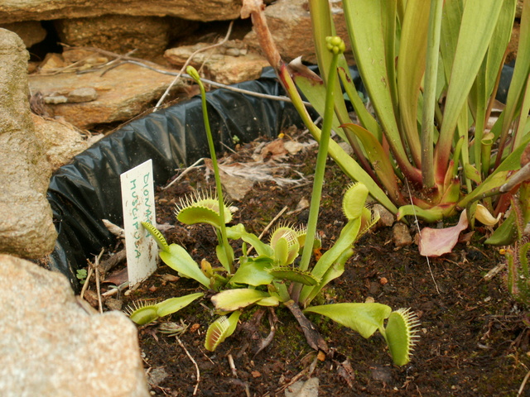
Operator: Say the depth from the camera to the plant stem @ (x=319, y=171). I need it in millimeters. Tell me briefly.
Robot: Approximately 593 mm.
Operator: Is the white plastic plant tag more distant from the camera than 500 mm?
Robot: Yes
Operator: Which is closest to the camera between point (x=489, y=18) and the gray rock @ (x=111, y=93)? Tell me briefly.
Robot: It's point (x=489, y=18).
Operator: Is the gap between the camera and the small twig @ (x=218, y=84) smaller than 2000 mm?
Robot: Yes
